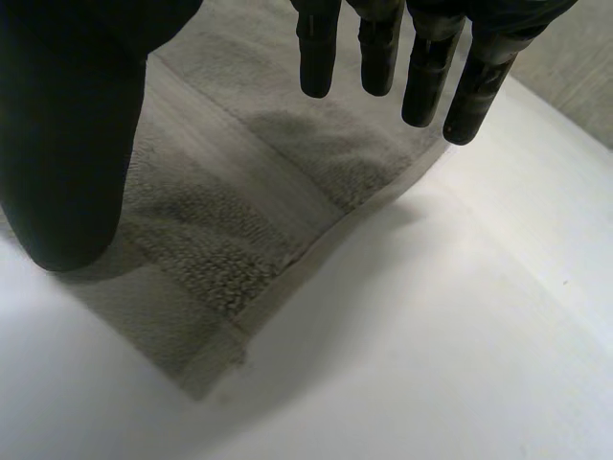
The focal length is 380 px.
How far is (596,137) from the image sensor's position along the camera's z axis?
23.81 inches

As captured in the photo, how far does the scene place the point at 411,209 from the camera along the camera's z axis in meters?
0.203

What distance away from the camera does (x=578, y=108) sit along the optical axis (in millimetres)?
618

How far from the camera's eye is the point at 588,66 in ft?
1.967

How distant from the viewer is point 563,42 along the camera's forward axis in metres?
0.619

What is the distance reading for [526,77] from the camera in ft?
2.189

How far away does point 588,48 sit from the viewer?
23.45 inches
